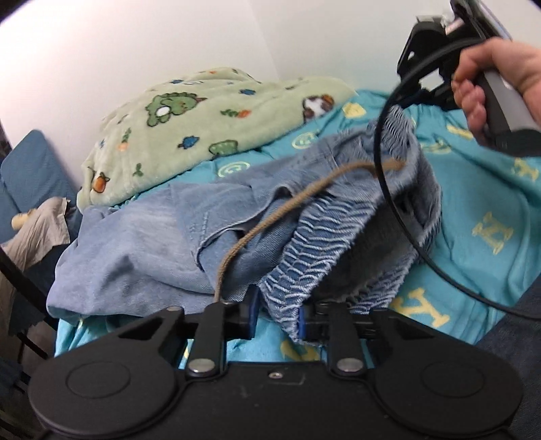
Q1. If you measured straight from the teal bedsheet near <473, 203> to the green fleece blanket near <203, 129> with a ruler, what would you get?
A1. 60.4 centimeters.

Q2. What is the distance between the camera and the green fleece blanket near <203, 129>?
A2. 59.3 centimeters.

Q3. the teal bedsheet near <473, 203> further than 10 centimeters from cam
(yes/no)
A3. Yes.

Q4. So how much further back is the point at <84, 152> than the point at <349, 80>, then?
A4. 11.9 centimeters.

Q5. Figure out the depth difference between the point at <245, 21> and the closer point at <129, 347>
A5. 89.1 centimeters.

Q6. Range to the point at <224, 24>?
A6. 92.0 centimeters.

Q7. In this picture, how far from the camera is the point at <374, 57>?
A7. 61.6 centimeters.

